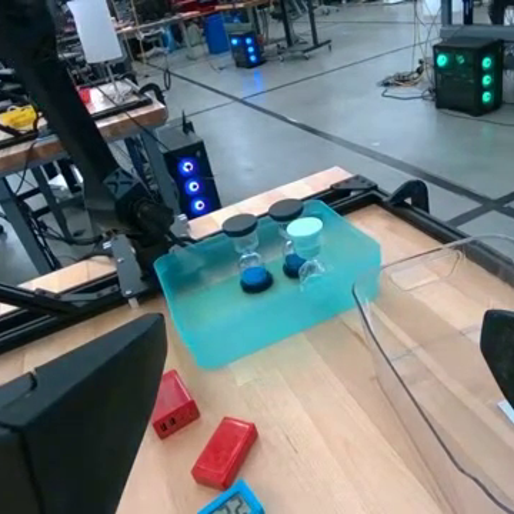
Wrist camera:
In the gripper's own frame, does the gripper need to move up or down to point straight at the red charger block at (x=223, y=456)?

Down.

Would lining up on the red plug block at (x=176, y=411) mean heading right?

No.

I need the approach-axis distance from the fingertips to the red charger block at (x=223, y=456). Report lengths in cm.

Around 22.4 cm.

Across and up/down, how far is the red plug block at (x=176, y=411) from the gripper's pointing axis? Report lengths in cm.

11.9 cm to the left, then 25.0 cm down.

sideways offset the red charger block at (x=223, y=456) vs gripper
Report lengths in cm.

6.7 cm to the left.

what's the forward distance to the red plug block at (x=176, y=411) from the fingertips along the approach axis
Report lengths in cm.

Around 27.5 cm.

